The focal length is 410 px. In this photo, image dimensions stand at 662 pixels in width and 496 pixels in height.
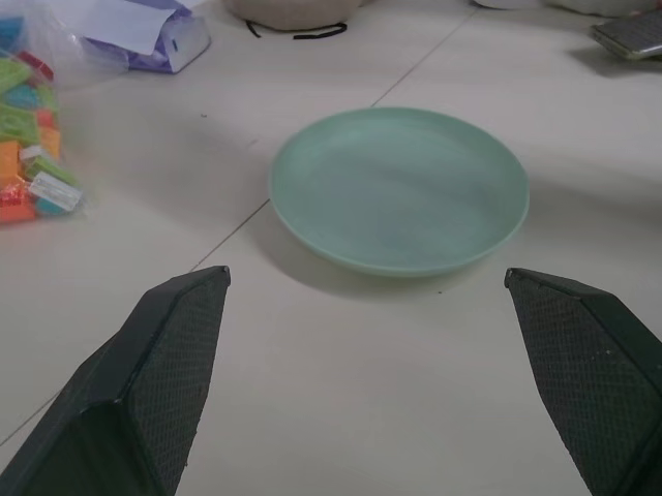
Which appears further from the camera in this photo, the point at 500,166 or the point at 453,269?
the point at 500,166

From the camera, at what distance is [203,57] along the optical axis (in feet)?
1.75

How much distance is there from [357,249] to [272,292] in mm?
65

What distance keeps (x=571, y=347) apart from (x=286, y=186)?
0.27 m

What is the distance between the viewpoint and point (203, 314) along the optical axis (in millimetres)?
84

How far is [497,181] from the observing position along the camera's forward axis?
326mm

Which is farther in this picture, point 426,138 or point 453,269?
point 426,138

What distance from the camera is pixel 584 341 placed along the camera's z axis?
7.3 centimetres

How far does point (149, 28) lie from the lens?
488mm

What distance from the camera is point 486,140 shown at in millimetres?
343

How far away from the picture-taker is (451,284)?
0.872 ft

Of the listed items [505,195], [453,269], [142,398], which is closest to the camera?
[142,398]

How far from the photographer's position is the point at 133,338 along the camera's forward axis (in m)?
0.07

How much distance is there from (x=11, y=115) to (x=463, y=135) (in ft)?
1.30

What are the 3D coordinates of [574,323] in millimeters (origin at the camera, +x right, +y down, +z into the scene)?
(46, 14, 76)

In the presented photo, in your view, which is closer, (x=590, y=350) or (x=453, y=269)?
(x=590, y=350)

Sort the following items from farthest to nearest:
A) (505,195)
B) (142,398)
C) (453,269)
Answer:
(505,195) > (453,269) > (142,398)

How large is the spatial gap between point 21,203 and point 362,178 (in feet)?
0.91

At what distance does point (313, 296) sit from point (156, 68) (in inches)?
16.17

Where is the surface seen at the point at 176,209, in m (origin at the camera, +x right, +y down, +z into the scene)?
(-0.127, -0.033, 0.331)

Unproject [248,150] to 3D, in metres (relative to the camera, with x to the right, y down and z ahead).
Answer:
(-0.079, -0.095, 0.385)

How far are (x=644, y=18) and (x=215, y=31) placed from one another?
0.55m

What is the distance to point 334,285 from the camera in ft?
0.89
